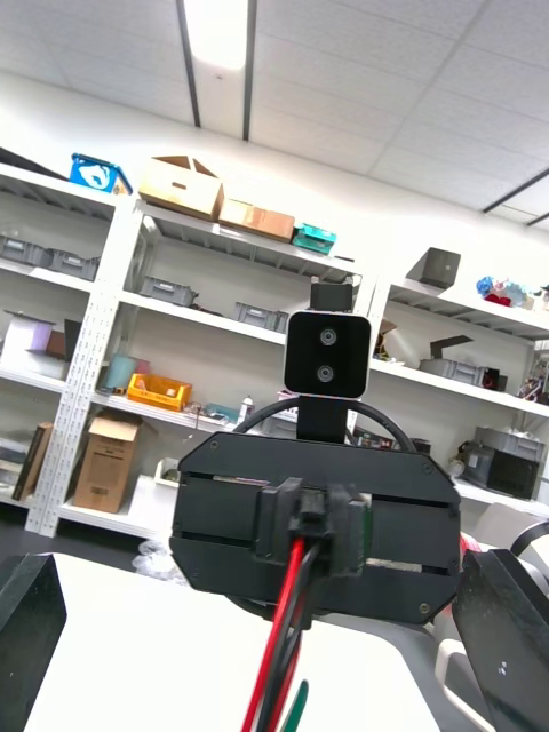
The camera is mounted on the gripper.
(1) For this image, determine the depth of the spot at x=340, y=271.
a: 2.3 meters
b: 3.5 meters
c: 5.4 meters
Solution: a
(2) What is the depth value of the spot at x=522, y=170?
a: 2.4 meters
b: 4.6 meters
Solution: a
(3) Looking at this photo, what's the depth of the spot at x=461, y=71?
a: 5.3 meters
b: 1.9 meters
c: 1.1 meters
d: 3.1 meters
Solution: b
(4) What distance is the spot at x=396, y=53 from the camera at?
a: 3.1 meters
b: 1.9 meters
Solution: b
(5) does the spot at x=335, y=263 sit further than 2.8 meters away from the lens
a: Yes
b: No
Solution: b
